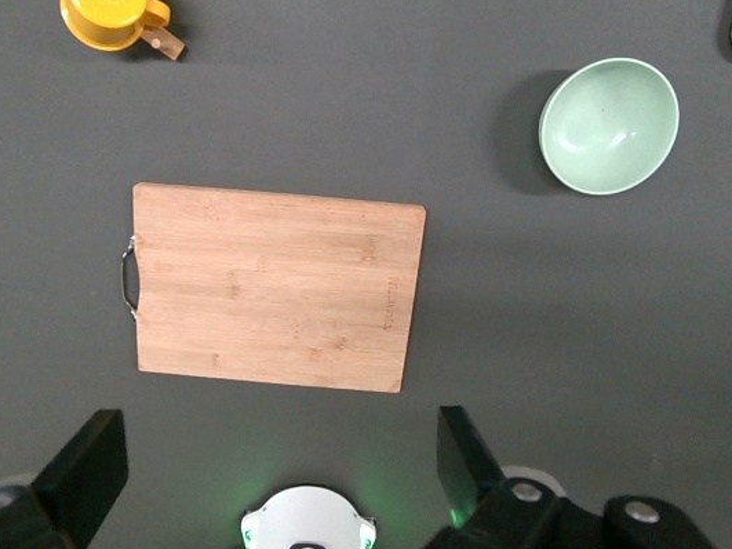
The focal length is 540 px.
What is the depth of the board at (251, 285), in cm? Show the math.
Physical size: about 33.0 cm
Edges: (138, 276), (414, 300)
Size in pixels = sqrt((414 - 138)^2 + (300 - 276)^2) = 277 px
Depth = focal length * physical size / size in pixels = 540 * 33.0 / 277 = 64.3 cm
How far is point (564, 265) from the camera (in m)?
0.63
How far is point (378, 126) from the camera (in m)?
0.59
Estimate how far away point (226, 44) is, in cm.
56.7
